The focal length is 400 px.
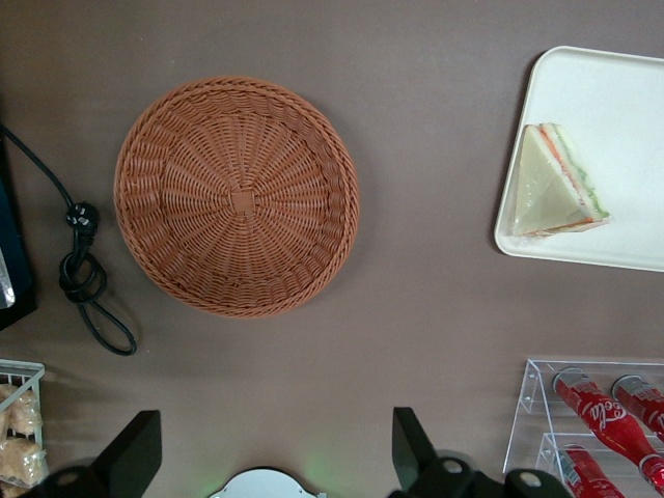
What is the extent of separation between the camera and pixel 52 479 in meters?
0.10

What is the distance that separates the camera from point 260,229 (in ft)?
1.74

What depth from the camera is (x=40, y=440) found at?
1.958 ft

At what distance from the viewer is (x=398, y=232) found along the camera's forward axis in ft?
1.80

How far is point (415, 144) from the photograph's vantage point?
20.29 inches

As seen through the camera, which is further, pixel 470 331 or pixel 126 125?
pixel 470 331

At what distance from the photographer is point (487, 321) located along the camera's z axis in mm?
591

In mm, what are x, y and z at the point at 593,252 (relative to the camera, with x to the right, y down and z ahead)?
(364, -2, 562)

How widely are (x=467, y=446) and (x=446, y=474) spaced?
0.64 metres

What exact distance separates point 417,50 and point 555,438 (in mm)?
627

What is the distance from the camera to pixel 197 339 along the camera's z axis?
59.0 centimetres

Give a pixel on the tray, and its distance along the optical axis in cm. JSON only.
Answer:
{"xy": [623, 115], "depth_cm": 51.0}

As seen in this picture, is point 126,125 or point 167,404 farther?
point 167,404

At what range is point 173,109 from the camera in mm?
455

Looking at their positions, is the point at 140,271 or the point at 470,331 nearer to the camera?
the point at 140,271

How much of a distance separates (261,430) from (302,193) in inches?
15.20

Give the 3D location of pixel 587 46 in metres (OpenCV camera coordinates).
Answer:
(0.307, -0.252, 0.485)

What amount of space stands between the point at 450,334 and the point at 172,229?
419 millimetres
